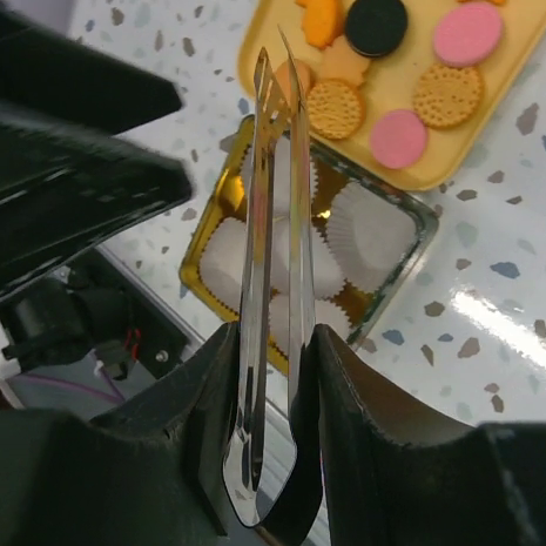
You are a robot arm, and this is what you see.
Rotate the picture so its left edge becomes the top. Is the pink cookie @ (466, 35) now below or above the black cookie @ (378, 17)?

below

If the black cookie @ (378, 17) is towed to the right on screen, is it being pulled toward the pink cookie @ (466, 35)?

yes

